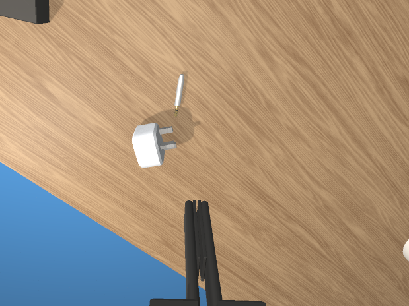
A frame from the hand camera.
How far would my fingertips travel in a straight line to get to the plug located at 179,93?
19.2 cm

